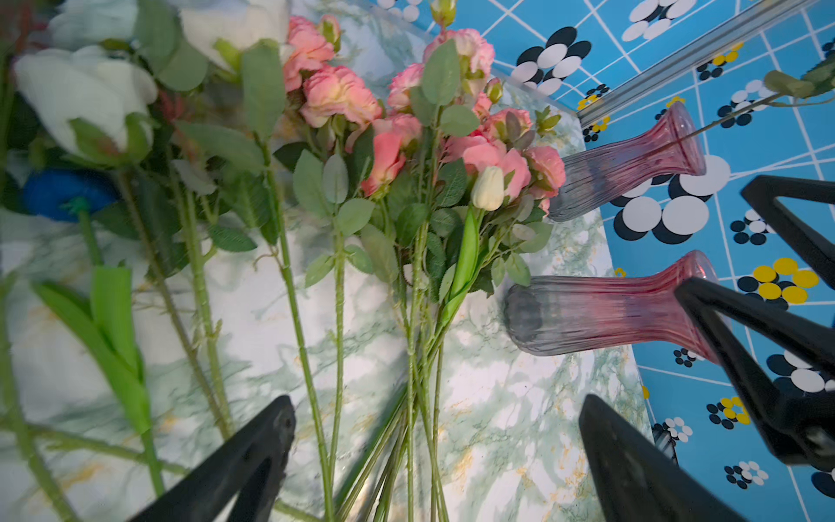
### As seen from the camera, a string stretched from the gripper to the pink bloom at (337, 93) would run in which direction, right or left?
left

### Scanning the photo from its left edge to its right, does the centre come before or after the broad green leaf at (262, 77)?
after

